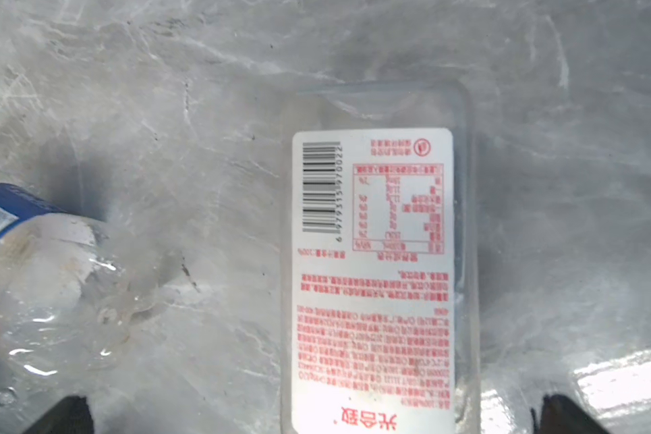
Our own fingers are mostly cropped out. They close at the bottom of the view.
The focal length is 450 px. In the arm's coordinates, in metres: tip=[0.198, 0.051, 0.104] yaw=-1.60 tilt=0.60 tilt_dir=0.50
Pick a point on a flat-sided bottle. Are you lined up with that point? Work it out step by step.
Flat-sided bottle: at (378, 301)
Where the gripper would land if it went straight down: (361, 341)
Offset right in the picture ≈ 0.005 m
Offset up in the picture ≈ 0.011 m
Picture right, in the arm's axes = (cos(yaw), sin(yaw)) = (cos(-1.60), sin(-1.60)) = (-0.029, -1.000)
Picture up, in the arm's axes = (-sin(yaw), cos(yaw)) = (1.000, -0.029)
Move = offset right · picture right + offset up · picture up = 0.005 · (-0.029, -1.000) + 0.011 · (1.000, -0.029) = (0.011, -0.005) m
New position = tip + move = (0.198, 0.051) + (0.011, -0.005) = (0.209, 0.046) m
Length of the move = √(0.011² + (-0.005)²) = 0.012 m
Lined up (within 0.02 m)? 0.012 < 0.02, so yes
